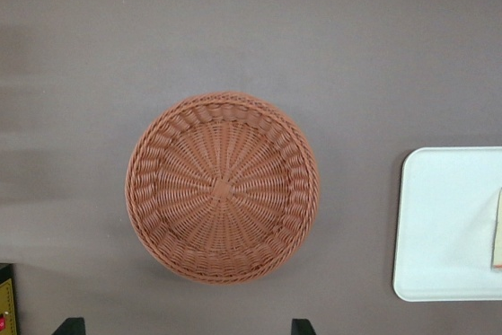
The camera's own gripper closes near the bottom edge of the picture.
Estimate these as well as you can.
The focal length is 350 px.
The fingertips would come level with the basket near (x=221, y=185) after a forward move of 16.3 in.
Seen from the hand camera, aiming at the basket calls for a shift up.
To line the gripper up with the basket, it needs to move 0.8 in right.
